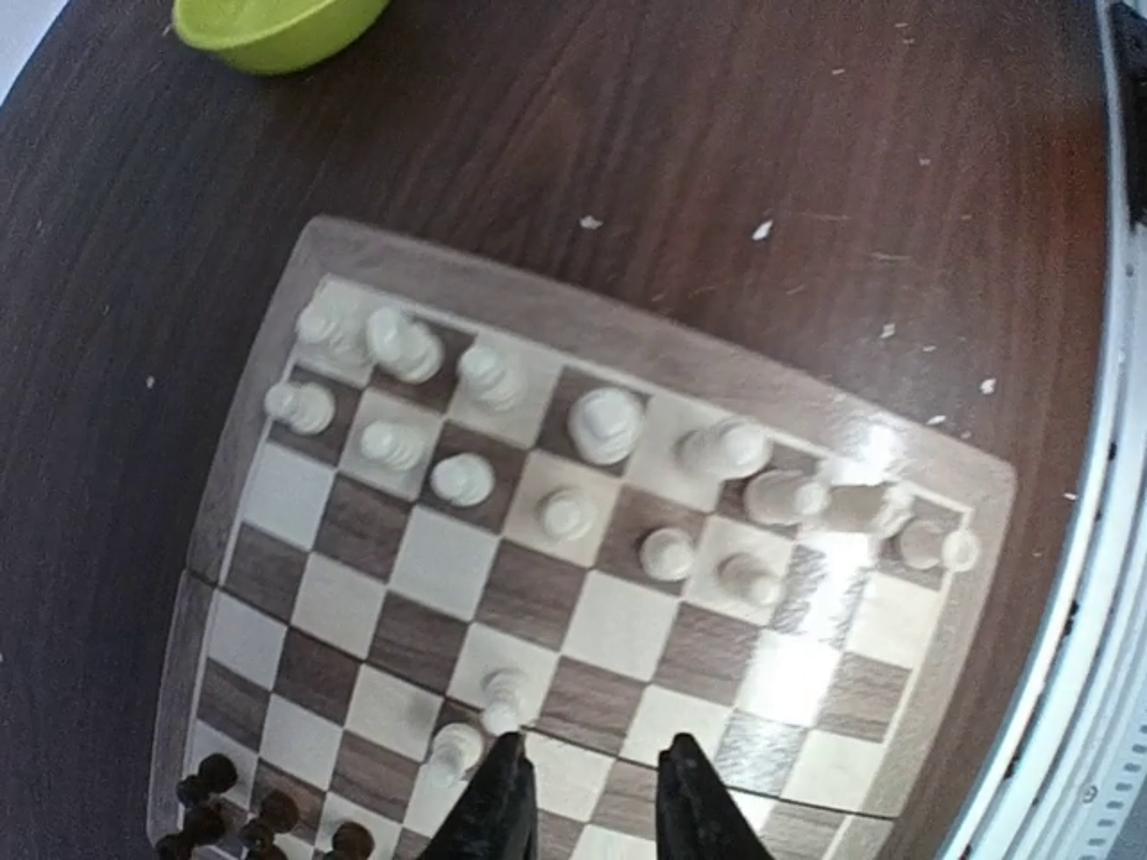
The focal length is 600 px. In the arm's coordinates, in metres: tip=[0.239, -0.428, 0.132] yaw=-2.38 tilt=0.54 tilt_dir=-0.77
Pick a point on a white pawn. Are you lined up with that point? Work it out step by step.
White pawn: at (305, 407)
Where the gripper would land: (603, 645)
Offset right in the picture: about -0.097 m
Offset up in the picture: about 0.076 m
Picture right, in the arm's axes = (cos(yaw), sin(yaw)) = (cos(-2.38), sin(-2.38)) = (-0.724, -0.690)
Picture up, in the arm's axes = (-sin(yaw), cos(yaw)) = (0.690, -0.724)
Move = offset right * picture right + offset up * picture up = -0.097 * (-0.724, -0.690) + 0.076 * (0.690, -0.724) = (0.123, 0.012) m
Target = tip + move = (0.239, -0.428) + (0.123, 0.012) = (0.362, -0.416) m
Distance to move = sqrt(0.123^2 + 0.012^2) = 0.124 m
Lined up (within 0.02 m)? 0.124 >= 0.02, so no
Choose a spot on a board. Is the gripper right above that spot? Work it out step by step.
Board: at (348, 610)
Where the gripper would land: (603, 645)
Offset right in the picture: about -0.086 m
Offset up in the picture: about 0.009 m
Picture right, in the arm's axes = (cos(yaw), sin(yaw)) = (cos(-2.38), sin(-2.38)) = (-0.724, -0.690)
Picture up, in the arm's axes = (-sin(yaw), cos(yaw)) = (0.690, -0.724)
Move = offset right * picture right + offset up * picture up = -0.086 * (-0.724, -0.690) + 0.009 * (0.690, -0.724) = (0.068, 0.053) m
Target = tip + move = (0.239, -0.428) + (0.068, 0.053) = (0.307, -0.375) m
Distance to move = sqrt(0.068^2 + 0.053^2) = 0.086 m
Lined up (within 0.02 m)? 0.086 >= 0.02, so no
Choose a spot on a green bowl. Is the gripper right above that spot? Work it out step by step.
Green bowl: at (269, 36)
Where the gripper would land: (603, 645)
Offset right in the picture: about -0.133 m
Offset up in the picture: about 0.228 m
Picture right, in the arm's axes = (cos(yaw), sin(yaw)) = (cos(-2.38), sin(-2.38)) = (-0.724, -0.690)
Picture up, in the arm's axes = (-sin(yaw), cos(yaw)) = (0.690, -0.724)
Move = offset right * picture right + offset up * picture up = -0.133 * (-0.724, -0.690) + 0.228 * (0.690, -0.724) = (0.254, -0.073) m
Target = tip + move = (0.239, -0.428) + (0.254, -0.073) = (0.493, -0.501) m
Distance to move = sqrt(0.254^2 + (-0.073)^2) = 0.264 m
Lined up (within 0.02 m)? 0.264 >= 0.02, so no
